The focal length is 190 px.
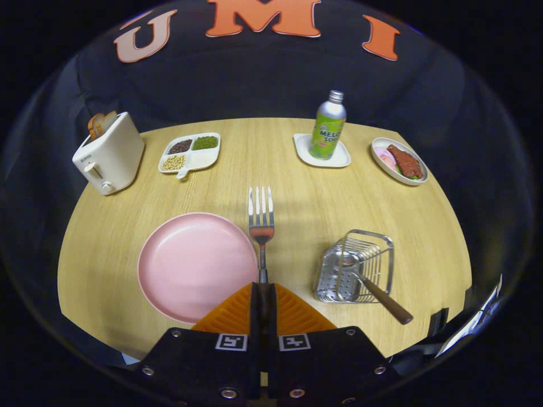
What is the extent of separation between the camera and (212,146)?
1.460 feet

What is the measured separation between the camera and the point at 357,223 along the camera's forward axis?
329 mm

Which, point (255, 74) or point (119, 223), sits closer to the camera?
point (119, 223)

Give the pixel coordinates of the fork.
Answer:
[262,233]

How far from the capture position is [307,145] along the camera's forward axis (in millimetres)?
463

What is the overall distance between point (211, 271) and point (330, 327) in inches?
9.20

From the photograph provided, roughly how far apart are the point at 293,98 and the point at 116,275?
78.0 cm

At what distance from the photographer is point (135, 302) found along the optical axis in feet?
0.706

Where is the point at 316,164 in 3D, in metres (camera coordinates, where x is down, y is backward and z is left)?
(-0.104, -0.416, -0.105)

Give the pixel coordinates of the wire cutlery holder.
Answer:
[357,267]

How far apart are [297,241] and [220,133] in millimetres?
428

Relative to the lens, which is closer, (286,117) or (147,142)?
(147,142)

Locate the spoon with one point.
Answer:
(378, 293)

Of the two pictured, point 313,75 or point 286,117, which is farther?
point 286,117

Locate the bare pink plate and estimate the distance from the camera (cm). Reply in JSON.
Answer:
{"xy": [197, 264], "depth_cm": 26.8}

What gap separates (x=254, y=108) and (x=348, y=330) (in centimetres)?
73.3

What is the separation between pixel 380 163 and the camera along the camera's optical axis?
415 millimetres

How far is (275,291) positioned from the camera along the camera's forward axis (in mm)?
119

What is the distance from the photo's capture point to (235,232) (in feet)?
0.964

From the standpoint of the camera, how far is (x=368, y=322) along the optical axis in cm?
21.3

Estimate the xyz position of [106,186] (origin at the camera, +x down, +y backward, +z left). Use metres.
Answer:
(-0.055, -0.313, 0.397)
